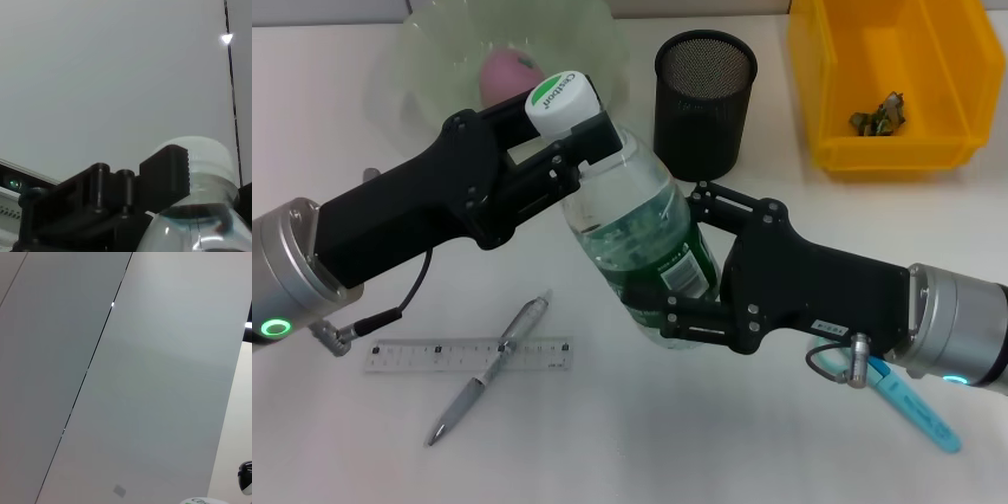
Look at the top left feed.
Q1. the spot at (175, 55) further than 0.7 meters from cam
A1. Yes.

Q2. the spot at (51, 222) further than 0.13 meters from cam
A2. Yes.

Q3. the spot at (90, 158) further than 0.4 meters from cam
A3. Yes.

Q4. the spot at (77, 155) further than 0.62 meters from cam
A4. Yes.

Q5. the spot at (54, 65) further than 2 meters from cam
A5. No.

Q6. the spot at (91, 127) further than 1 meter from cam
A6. No.

